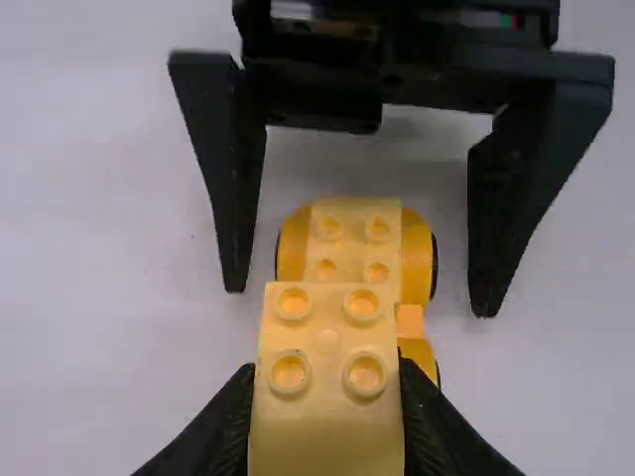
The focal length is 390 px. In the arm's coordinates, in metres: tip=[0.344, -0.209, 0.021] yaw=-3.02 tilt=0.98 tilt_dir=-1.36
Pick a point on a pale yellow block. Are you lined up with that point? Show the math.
Pale yellow block: at (327, 399)
Where the gripper would land if it went straight down: (327, 382)
Error right in the image ≈ 0.001 m
Error up in the image ≈ -0.006 m
Image right, in the arm's axes = (cos(yaw), sin(yaw)) = (cos(-3.02), sin(-3.02)) = (-0.993, -0.121)
Image up, in the arm's axes = (-sin(yaw), cos(yaw)) = (0.121, -0.993)
Move = error right * image right + error up * image up = 0.001 * (-0.993, -0.121) + (-0.006) * (0.121, -0.993) = (-0.002, 0.006) m
Goal = tip + move = (0.344, -0.209) + (-0.002, 0.006) = (0.342, -0.203) m
Length of the move = sqrt((-0.002)^2 + 0.006^2) = 0.006 m
Lined up (within 0.02 m)? 0.006 < 0.02, so yes
